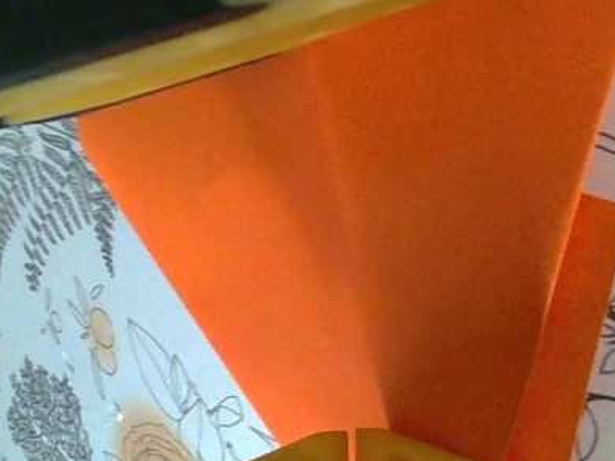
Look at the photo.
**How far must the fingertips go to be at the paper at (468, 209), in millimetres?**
Distance is 42 millimetres.

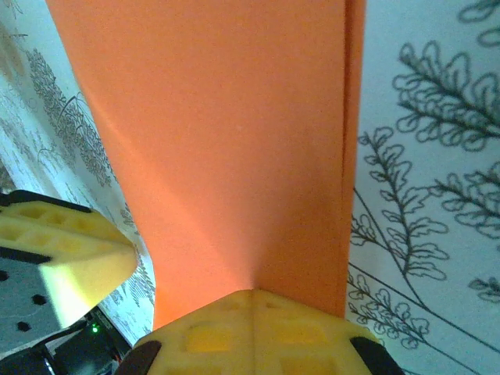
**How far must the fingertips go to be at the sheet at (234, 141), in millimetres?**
Distance is 53 millimetres.

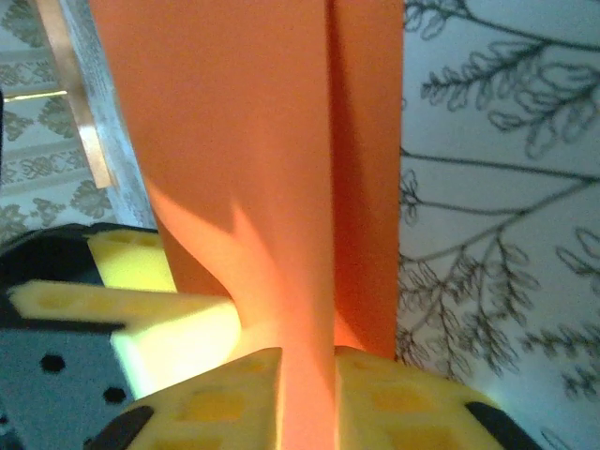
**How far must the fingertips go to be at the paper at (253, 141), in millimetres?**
Distance is 58 millimetres.

